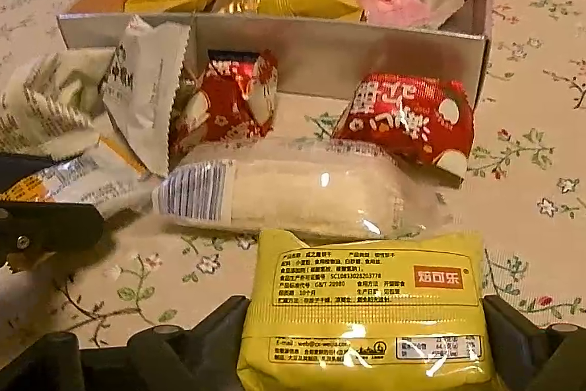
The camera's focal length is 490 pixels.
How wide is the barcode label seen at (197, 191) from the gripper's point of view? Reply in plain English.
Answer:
About 0.02 metres.
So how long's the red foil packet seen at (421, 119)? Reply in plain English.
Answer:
Roughly 0.05 metres at its longest.
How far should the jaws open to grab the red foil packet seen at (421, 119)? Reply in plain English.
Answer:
Looks like 0.03 metres.
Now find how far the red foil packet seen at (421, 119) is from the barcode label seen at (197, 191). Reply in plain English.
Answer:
Straight line: 0.09 metres.
